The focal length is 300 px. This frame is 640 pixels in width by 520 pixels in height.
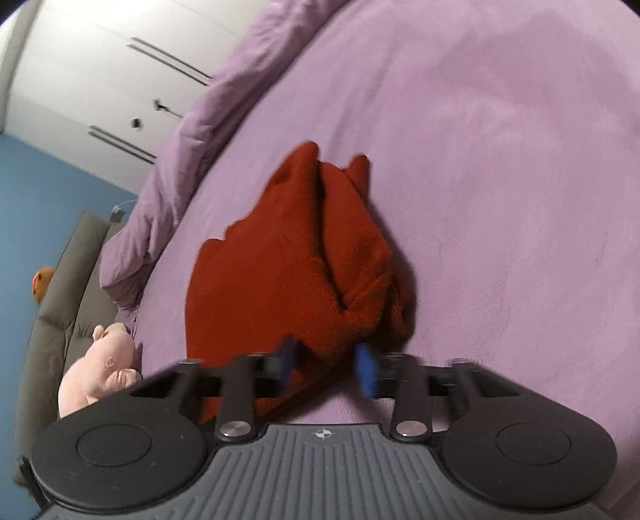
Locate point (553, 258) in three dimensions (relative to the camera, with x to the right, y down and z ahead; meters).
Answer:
(0.105, -0.006, 0.108)

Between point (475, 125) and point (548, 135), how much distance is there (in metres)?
0.058

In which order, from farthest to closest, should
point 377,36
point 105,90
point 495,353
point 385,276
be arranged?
point 105,90 → point 377,36 → point 385,276 → point 495,353

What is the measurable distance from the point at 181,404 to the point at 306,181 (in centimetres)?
19.3

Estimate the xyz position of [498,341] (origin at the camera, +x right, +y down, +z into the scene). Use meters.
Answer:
(0.081, 0.032, 0.118)

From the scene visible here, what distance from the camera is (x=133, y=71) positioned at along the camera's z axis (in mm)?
1417

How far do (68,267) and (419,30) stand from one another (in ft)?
6.239

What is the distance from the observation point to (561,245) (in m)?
0.105

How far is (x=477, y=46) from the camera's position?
182mm

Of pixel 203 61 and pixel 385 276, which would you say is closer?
pixel 385 276

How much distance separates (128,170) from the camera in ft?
6.577

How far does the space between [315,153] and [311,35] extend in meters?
0.609

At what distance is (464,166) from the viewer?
0.544ft

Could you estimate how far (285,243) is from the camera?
19.9 centimetres

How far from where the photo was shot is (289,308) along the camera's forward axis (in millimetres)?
174

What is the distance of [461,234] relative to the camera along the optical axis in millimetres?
154

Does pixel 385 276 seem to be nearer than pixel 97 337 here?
Yes

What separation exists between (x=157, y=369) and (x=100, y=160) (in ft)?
7.501

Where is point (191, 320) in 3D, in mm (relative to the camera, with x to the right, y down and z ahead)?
(-133, 48, 274)

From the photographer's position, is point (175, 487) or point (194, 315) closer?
point (175, 487)

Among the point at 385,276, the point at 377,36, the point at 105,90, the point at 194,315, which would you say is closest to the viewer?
the point at 385,276

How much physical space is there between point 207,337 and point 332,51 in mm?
509

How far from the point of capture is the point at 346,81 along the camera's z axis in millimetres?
342
